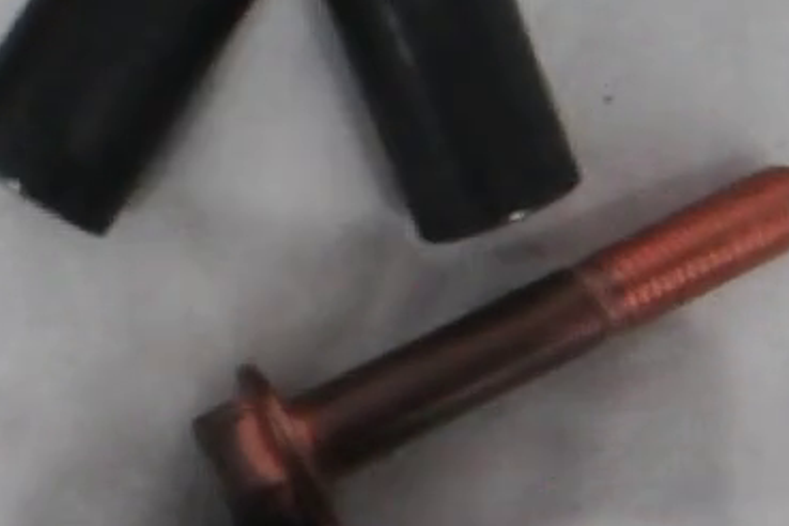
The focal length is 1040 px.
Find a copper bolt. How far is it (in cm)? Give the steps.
Position in the image: (276, 450)
Opposite edges: (221, 474), (728, 281)
Span in pixels = sqrt((728 - 221)^2 + (474 - 281)^2) = 542 px
Real span ≈ 6.0 cm
Distance from the camera = focal length * real span / span in pixels = 1040 * 6.0 / 542 = 11.5 cm
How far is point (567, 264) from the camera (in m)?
0.120
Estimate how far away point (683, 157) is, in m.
0.119
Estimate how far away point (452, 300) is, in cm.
11.8
